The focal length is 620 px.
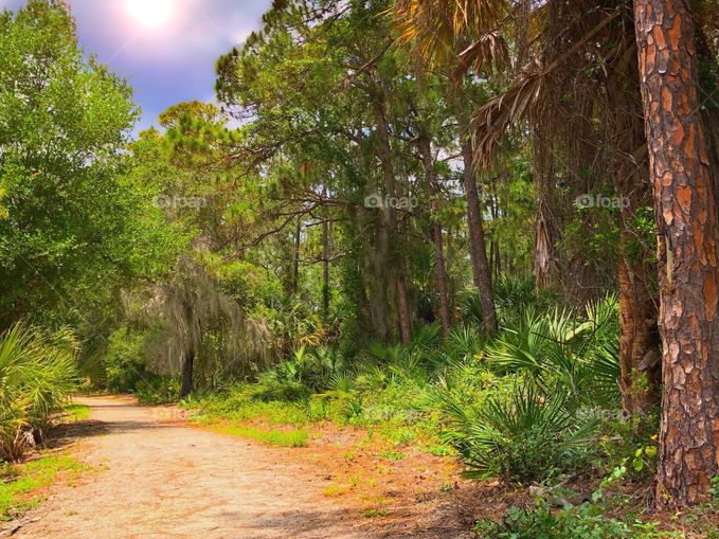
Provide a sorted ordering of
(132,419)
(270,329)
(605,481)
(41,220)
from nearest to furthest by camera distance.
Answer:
1. (605,481)
2. (41,220)
3. (132,419)
4. (270,329)

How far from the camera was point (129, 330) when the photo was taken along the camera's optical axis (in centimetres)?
3058

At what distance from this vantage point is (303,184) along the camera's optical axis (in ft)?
63.6

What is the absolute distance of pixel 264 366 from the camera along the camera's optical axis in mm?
22299

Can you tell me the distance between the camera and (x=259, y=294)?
2282 cm

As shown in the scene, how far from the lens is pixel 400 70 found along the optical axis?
15284 mm

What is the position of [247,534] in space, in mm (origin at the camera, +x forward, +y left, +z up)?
(5678, 1022, -2413)

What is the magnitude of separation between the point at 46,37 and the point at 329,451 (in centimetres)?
1237

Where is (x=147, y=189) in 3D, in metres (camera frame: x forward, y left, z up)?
(16.63, 5.65, 2.15)

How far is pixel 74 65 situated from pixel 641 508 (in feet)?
52.4

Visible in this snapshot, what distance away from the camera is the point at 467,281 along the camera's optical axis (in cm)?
2426

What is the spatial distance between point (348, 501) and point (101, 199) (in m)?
11.4

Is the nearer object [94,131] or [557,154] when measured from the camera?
[557,154]

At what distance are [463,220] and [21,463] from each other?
14.5 m

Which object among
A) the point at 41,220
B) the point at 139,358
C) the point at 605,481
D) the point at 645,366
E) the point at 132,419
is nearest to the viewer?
the point at 605,481

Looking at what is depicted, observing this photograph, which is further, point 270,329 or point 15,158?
point 270,329

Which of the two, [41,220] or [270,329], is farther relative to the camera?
[270,329]

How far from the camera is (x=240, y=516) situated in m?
6.36

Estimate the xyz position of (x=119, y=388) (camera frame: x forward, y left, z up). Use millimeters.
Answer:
(35753, 13750, -6790)

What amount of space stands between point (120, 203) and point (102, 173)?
2.92 feet

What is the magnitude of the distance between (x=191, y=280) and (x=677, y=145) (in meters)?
18.7

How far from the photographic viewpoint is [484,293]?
14358 mm

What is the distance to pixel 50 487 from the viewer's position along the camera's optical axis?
8.18m
